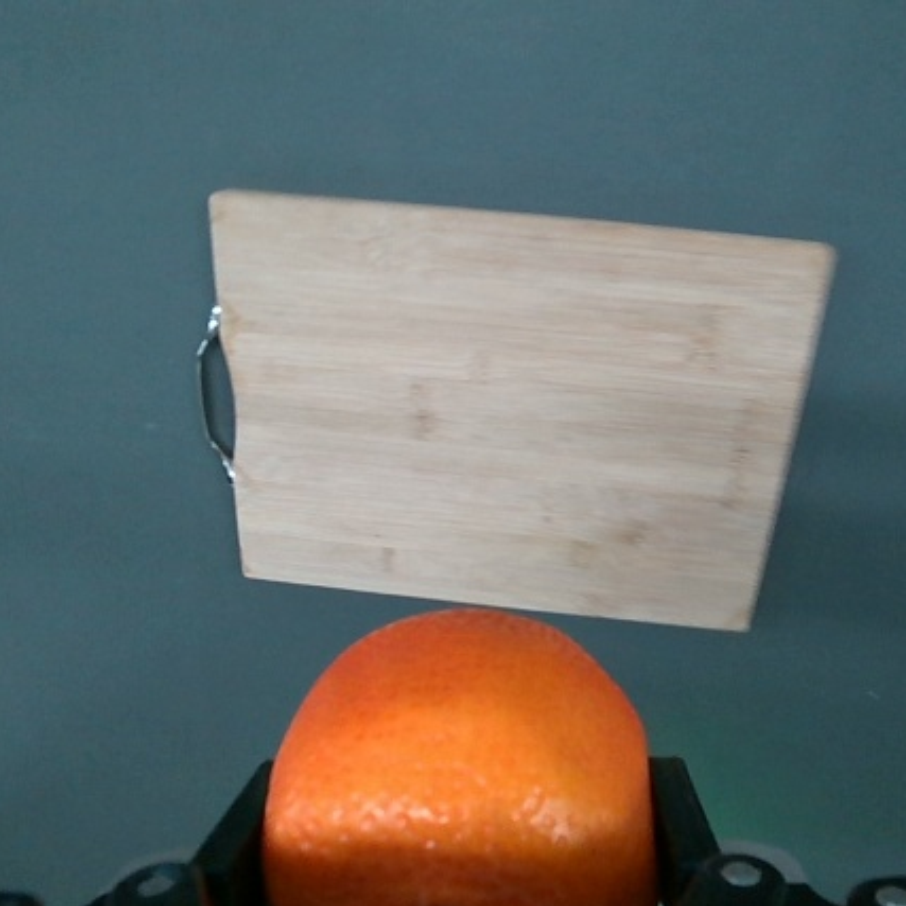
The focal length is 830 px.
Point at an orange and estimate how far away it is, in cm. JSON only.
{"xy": [461, 858], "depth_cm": 11.6}
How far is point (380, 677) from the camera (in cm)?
13.7
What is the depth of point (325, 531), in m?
0.520
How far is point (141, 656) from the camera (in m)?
0.589
